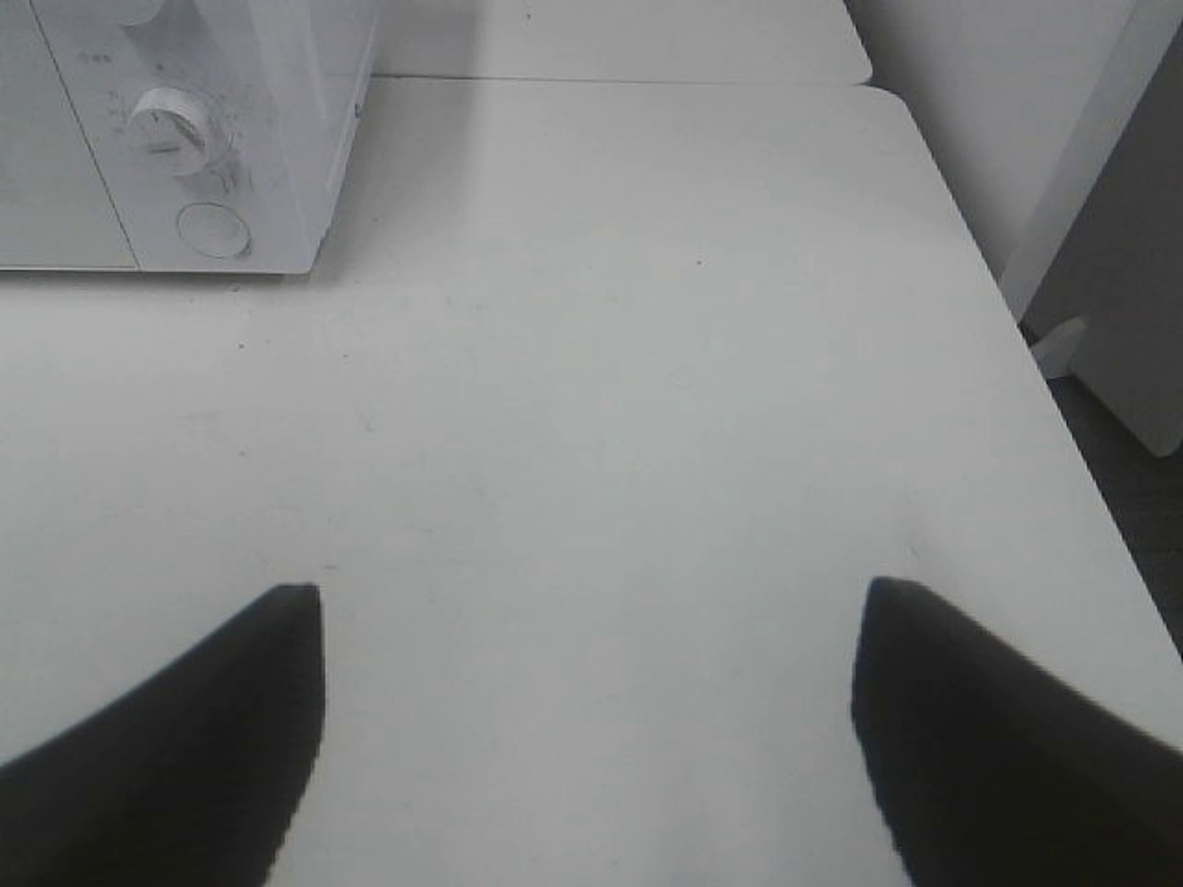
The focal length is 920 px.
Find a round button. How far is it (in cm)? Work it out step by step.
Pixel: (211, 230)
Opposite edges: (178, 230), (248, 230)
Size in the image = 248 − 178 = 70 px
True size ≈ 3.6 cm
Depth = focal length × true size / size in the image = 920 × 3.6 / 70 = 47.3 cm
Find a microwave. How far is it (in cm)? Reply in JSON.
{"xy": [178, 130], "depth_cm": 42.6}
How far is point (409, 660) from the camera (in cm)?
38.2
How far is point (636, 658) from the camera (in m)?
0.384
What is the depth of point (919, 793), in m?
0.104
